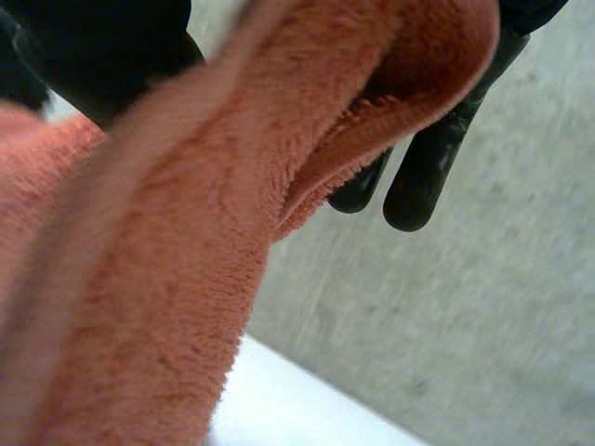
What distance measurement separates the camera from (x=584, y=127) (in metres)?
0.51

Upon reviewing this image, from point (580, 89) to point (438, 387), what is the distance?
0.48m

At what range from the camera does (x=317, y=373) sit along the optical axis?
638 mm

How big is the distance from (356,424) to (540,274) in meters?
0.35

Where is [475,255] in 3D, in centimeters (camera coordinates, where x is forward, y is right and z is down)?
(55.1, 27.4, 5.4)

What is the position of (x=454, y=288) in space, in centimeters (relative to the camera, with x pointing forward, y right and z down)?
(56.0, 24.5, 10.5)

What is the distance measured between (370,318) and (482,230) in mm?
223

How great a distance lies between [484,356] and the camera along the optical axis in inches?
21.08

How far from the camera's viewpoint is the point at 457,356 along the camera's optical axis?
0.55 meters

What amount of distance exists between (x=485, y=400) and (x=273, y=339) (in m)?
0.35

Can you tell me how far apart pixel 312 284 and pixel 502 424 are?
0.35 m

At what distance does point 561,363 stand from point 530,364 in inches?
1.44

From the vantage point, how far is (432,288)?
57.2 cm

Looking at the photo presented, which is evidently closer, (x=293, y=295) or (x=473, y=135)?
(x=473, y=135)

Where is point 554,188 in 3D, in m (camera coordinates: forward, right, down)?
(0.516, 0.370, -0.045)

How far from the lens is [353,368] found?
0.61 meters

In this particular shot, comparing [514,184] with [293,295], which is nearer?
[514,184]

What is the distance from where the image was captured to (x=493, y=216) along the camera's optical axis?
545mm

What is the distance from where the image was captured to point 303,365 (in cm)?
65.0

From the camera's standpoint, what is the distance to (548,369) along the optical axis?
0.50 meters
